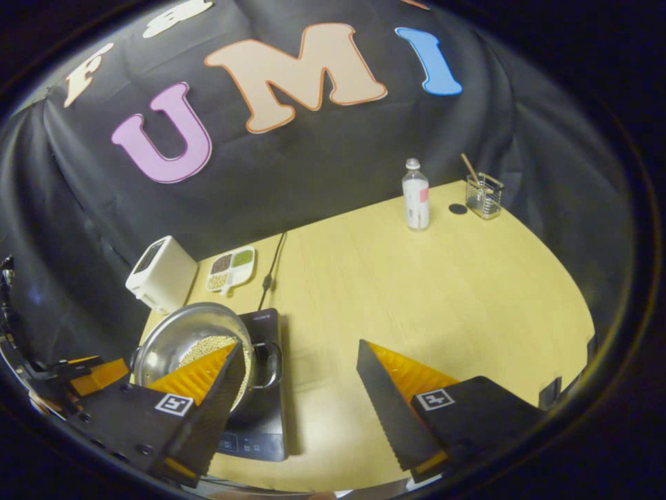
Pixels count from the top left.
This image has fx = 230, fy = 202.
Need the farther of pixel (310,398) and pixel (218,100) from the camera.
pixel (218,100)

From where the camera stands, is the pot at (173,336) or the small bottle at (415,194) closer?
the pot

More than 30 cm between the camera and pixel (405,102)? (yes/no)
yes

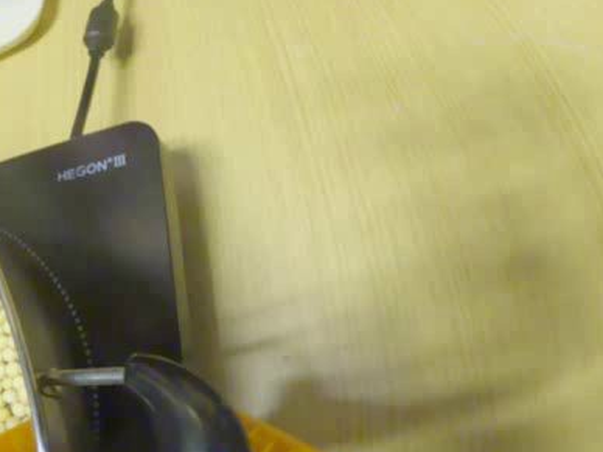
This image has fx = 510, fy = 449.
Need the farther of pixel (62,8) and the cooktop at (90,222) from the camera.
pixel (62,8)

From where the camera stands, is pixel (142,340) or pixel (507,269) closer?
pixel (142,340)

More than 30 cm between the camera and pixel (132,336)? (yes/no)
no

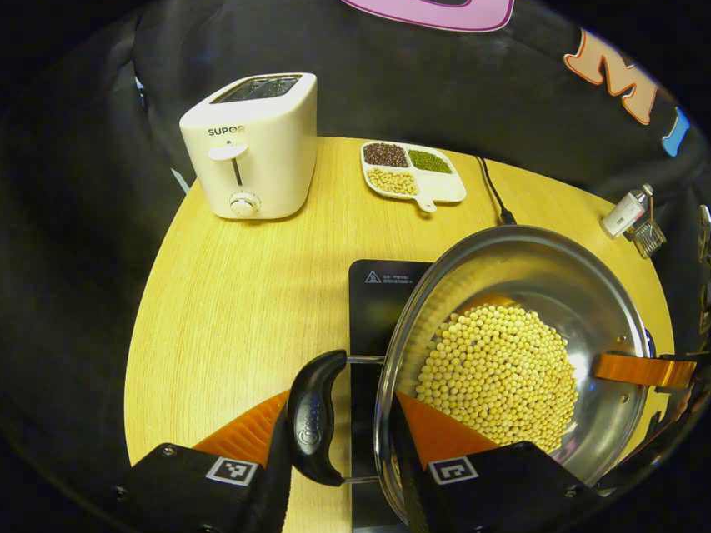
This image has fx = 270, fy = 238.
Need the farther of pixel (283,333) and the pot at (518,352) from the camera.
pixel (283,333)

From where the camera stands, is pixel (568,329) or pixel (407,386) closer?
pixel (407,386)

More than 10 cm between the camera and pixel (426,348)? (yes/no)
yes

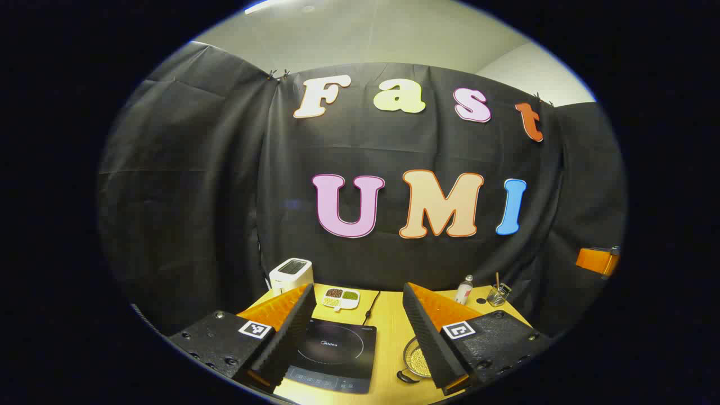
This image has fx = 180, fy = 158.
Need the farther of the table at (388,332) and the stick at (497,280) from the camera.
the stick

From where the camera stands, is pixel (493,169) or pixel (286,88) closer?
pixel (493,169)

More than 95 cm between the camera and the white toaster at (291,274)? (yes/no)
no

